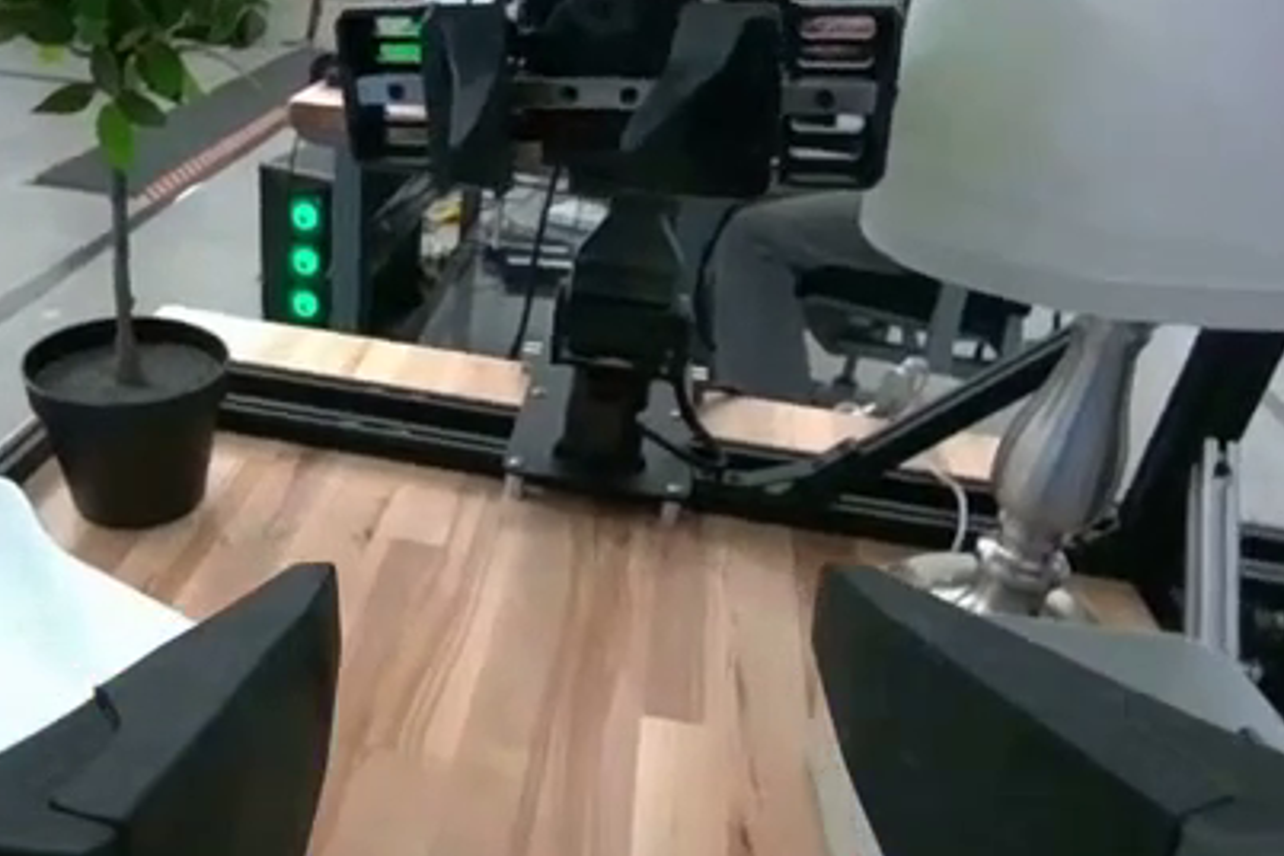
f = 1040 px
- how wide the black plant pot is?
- approx. 9.9 cm
